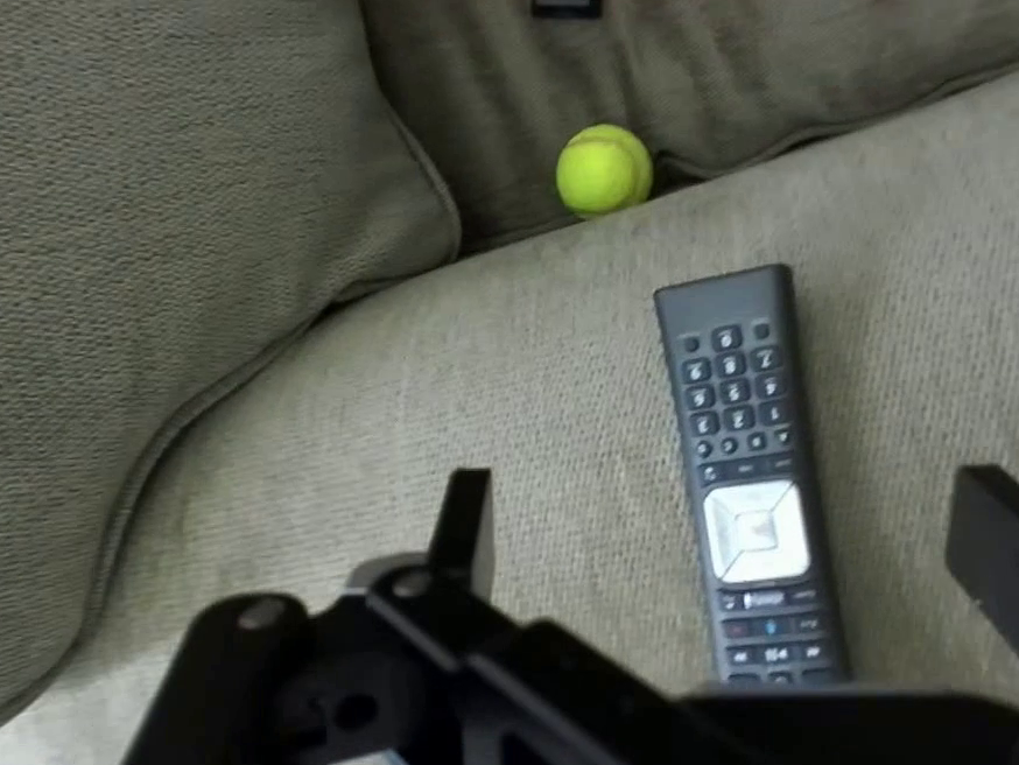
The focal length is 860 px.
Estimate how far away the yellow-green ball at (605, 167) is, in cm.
55.8
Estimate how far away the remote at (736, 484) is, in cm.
30.2
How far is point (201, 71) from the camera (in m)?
0.396
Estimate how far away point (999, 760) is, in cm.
8.5
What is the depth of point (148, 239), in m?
0.374
